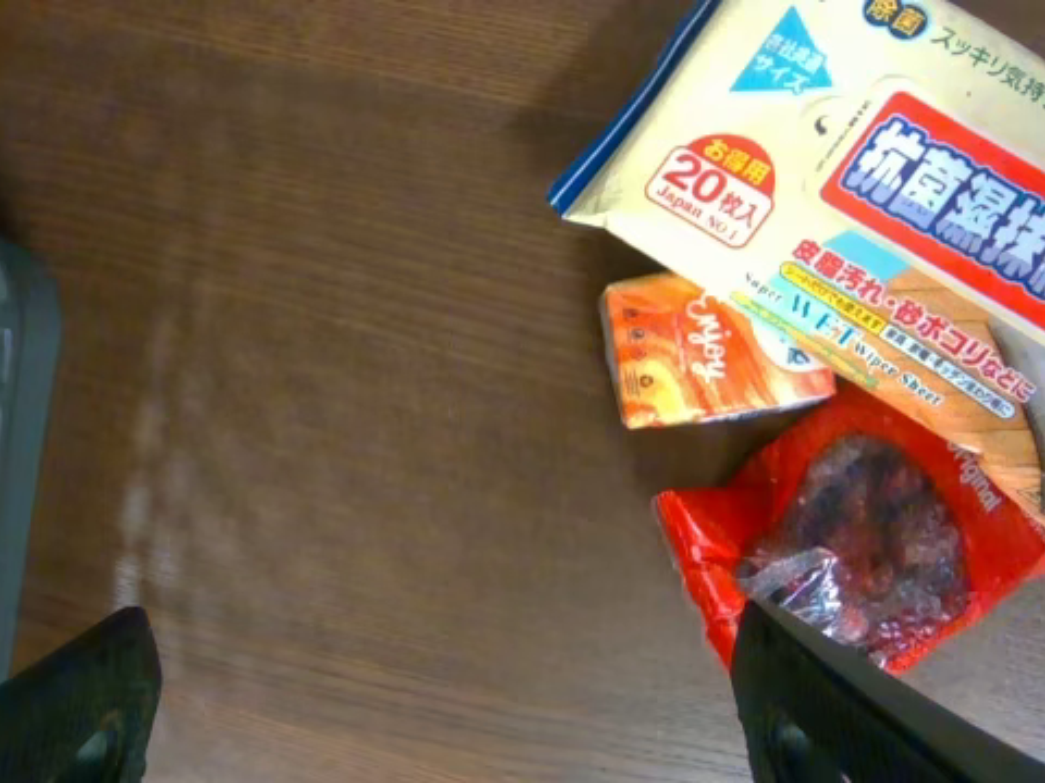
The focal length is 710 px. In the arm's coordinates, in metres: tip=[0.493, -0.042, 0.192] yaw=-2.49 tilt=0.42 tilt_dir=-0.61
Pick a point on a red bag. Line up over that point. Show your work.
Red bag: at (863, 525)
Spot straight below the gripper: (511, 448)
Offset right in the image ~ 0.125 m
Offset up in the image ~ -0.020 m
Image right, in the arm's axes = (cos(yaw), sin(yaw)) = (cos(-2.49), sin(-2.49)) = (-0.795, -0.606)
Image up, in the arm's axes = (-sin(yaw), cos(yaw)) = (0.606, -0.795)
Move = offset right * image right + offset up * image up = 0.125 * (-0.795, -0.606) + (-0.020) * (0.606, -0.795) = (-0.111, -0.060) m
New position = tip + move = (0.493, -0.042) + (-0.111, -0.060) = (0.382, -0.102) m
Length of the move = sqrt((-0.111)**2 + (-0.060)**2) = 0.126 m
Lined up before moving (within 0.02 m)? 0.126 >= 0.02, so no
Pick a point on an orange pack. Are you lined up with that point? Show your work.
Orange pack: at (702, 368)
Spot straight below the gripper: (511, 448)
Offset right in the image ~ 0.069 m
Offset up in the image ~ 0.034 m
Image right, in the arm's axes = (cos(yaw), sin(yaw)) = (cos(-2.49), sin(-2.49)) = (-0.795, -0.606)
Image up, in the arm's axes = (-sin(yaw), cos(yaw)) = (0.606, -0.795)
Move = offset right * image right + offset up * image up = 0.069 * (-0.795, -0.606) + 0.034 * (0.606, -0.795) = (-0.034, -0.069) m
New position = tip + move = (0.493, -0.042) + (-0.034, -0.069) = (0.459, -0.111) m
Length of the move = sqrt((-0.034)**2 + (-0.069)**2) = 0.077 m
Lined up (within 0.02 m)? 0.077 >= 0.02, so no
